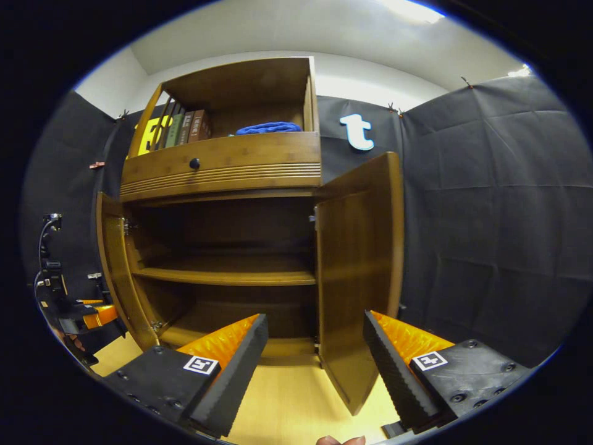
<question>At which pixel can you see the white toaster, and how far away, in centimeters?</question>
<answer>I can't spot any white toaster.</answer>
<question>Camera distance of the shoe cabinet @ (x=223, y=167), in centimeters?</question>
<answer>40.7 centimetres</answer>
<question>the depth at pixel (x=393, y=345), in centimeters?</question>
<answer>7.9 centimetres</answer>
<question>Where in the image can you see the small round dark knob?</question>
<answer>(x=194, y=163)</answer>
